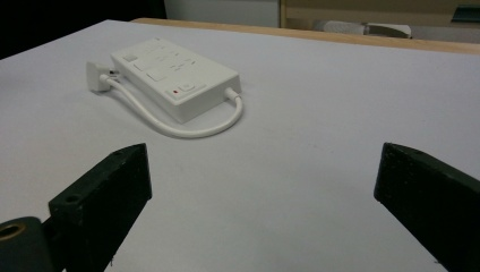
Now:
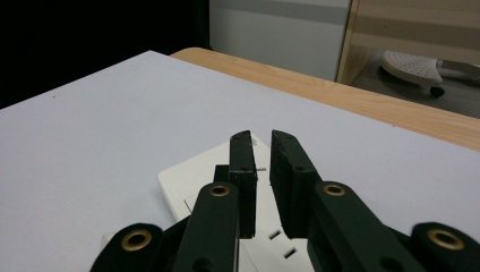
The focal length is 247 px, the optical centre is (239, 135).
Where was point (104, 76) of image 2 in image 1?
[78, 35]
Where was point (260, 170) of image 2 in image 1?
[159, 46]
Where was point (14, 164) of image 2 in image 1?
[34, 72]
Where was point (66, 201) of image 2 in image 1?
[68, 77]
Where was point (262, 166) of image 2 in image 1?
[160, 45]
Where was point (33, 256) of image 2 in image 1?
[58, 90]
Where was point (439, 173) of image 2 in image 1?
[250, 45]
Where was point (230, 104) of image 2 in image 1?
[157, 37]
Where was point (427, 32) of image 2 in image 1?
[341, 1]
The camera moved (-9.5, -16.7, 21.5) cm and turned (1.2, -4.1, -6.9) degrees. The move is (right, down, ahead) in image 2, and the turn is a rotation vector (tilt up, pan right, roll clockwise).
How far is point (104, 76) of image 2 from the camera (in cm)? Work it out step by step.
Match in image 1: (78, 35)
Lens distortion: small
Corrected for the turn = (78, 35) rotated by (-1.2, 4.1, 6.9) degrees = (115, 28)
Shift in y = 28 - 76 = -48 px
Pixels from centre = 28 - 135 = -107 px
Depth = (focal length * move down - pixels from centre * move ahead) / shift = (247 * (-16.7) - (-107) * 21.5) / (-48) = (-4124.9 - (-2300.5)) / (-48) = -1824.4 / (-48) = 38.0 cm
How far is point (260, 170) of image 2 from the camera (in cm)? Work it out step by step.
Match in image 1: (159, 46)
Lens distortion: small
Corrected for the turn = (159, 46) rotated by (-1.2, 4.1, 6.9) degrees = (189, 46)
Shift in y = 46 - 170 = -124 px
Pixels from centre = 46 - 135 = -89 px
Depth = (focal length * move down - pixels from centre * move ahead) / shift = (247 * (-16.7) - (-89) * 21.5) / (-124) = (-4124.9 - (-1913.5)) / (-124) = -2211.4 / (-124) = 17.8 cm
